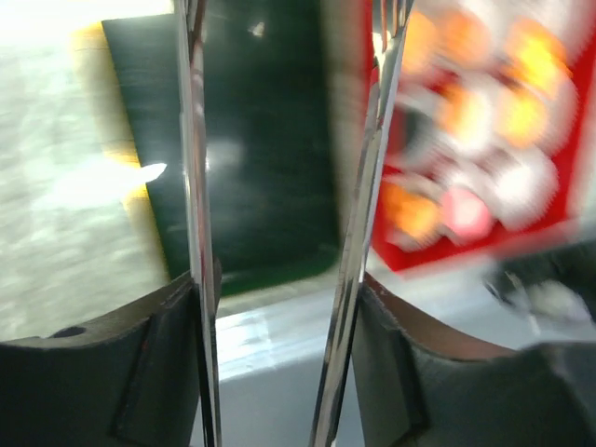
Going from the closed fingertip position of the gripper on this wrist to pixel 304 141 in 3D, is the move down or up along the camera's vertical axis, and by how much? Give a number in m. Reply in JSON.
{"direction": "up", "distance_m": 0.094}

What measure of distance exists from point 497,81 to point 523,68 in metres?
0.025

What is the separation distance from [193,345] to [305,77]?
0.834ft

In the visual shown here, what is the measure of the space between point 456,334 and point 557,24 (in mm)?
373

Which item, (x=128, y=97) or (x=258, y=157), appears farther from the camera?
(x=258, y=157)

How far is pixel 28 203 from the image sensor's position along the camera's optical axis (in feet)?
0.989

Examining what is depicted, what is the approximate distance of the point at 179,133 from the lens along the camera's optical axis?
30.2 cm

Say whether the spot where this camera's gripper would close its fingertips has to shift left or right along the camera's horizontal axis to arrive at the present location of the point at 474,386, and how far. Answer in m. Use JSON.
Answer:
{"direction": "right", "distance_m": 0.029}

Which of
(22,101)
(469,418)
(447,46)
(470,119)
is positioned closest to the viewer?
(469,418)

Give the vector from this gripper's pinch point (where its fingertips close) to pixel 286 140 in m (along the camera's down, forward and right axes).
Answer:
(-0.094, 0.175, -0.003)

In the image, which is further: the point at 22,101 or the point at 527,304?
the point at 527,304

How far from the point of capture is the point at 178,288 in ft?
0.355

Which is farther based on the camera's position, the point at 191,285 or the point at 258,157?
the point at 258,157

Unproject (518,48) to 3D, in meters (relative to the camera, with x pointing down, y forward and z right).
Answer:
(-0.158, 0.321, 0.197)

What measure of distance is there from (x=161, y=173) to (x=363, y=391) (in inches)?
10.41

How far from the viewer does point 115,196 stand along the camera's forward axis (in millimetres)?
315

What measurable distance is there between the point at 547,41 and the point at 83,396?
1.366 feet

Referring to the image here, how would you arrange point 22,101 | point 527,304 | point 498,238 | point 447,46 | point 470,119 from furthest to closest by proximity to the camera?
point 527,304
point 498,238
point 470,119
point 447,46
point 22,101

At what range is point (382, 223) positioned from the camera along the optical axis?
13.74 inches

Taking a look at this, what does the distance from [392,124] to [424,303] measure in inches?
9.32

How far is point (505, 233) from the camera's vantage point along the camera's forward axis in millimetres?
387

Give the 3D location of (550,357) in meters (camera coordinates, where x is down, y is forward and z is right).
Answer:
(0.012, 0.034, 0.024)

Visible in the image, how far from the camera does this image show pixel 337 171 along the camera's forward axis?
0.348 m

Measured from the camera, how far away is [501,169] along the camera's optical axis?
1.207ft

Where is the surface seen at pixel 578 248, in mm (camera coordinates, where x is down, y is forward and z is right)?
(28, 455, 356)

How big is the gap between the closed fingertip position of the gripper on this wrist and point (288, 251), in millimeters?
225

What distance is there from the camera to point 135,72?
0.907 ft
